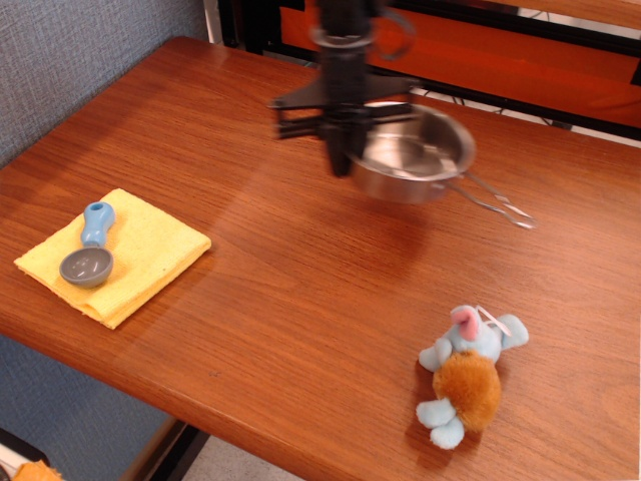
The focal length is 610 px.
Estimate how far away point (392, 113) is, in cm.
43.0
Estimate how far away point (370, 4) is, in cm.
36.6
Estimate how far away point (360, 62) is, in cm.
39.0
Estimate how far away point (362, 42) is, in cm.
37.2
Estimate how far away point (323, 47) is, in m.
0.38
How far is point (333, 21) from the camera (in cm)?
37.1
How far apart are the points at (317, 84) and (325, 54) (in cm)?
3.7
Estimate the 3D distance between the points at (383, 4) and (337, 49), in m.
0.04
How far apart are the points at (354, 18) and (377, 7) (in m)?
0.01
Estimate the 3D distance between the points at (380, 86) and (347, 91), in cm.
2.8
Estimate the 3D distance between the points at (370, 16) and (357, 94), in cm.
5.3
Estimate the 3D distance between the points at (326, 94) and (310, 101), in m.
0.01
